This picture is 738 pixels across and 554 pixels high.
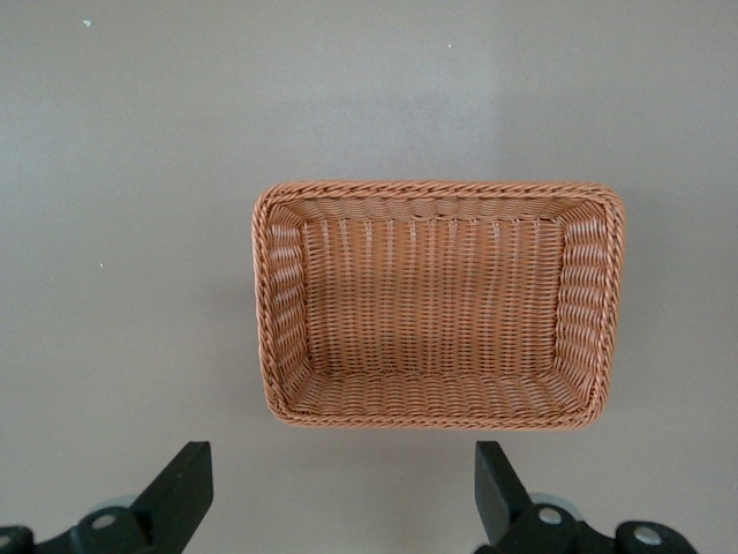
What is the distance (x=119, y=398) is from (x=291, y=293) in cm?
25.5

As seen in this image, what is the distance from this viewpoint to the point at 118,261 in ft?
1.606

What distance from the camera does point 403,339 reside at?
19.31 inches

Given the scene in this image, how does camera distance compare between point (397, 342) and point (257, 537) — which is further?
point (257, 537)

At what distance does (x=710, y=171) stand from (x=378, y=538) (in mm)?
553

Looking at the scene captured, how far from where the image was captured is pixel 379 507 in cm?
53.6

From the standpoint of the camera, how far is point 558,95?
443 mm

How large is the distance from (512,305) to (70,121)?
50.4 cm

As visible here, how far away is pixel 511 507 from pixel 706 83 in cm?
50.5

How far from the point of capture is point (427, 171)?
0.462 metres

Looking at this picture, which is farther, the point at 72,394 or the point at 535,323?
the point at 72,394

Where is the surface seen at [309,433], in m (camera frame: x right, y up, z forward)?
(-0.074, -0.177, 0.521)

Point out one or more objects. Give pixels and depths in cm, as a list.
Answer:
- brown basket [278, 299]: 43.8 cm

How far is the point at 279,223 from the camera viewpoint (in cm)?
43.3

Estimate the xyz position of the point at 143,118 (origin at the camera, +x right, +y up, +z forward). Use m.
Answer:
(-0.238, 0.170, 0.460)

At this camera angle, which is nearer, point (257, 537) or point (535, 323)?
point (535, 323)

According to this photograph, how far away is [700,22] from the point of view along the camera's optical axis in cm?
42.7

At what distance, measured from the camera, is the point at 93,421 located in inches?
20.78
